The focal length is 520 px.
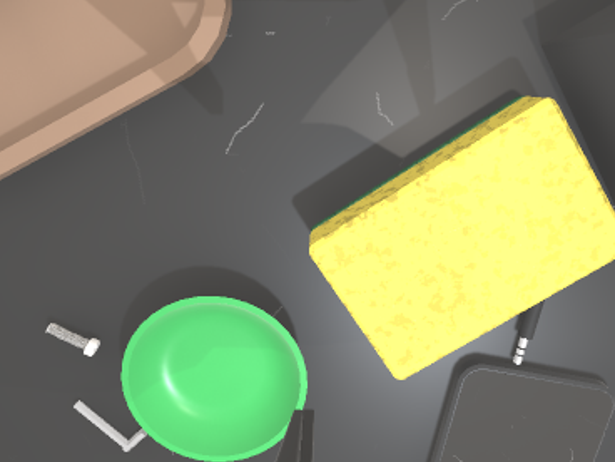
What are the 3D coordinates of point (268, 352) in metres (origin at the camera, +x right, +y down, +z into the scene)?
(-0.018, 0.056, 0.245)

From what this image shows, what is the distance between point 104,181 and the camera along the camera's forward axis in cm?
22.9

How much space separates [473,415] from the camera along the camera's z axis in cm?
24.6

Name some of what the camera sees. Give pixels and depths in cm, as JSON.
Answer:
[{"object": "plug", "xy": [527, 328], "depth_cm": 23.5}, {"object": "sponge", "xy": [468, 235], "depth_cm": 19.9}, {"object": "bolt", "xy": [74, 338], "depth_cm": 24.4}, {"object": "bowl", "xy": [213, 379], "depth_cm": 25.0}, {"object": "hex key", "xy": [111, 429], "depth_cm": 26.0}]

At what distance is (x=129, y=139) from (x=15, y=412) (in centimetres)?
14.8

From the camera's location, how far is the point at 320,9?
20.7cm

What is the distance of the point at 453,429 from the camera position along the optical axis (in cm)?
24.9

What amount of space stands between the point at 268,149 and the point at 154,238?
0.213ft

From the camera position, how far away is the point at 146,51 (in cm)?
21.0

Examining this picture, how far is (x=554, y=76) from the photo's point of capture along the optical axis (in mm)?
211

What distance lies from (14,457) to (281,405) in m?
0.14

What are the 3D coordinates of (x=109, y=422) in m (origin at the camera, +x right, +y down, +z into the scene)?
(-0.096, 0.093, 0.262)

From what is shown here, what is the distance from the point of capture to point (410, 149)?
0.725ft

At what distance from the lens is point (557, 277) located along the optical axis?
20.3 cm
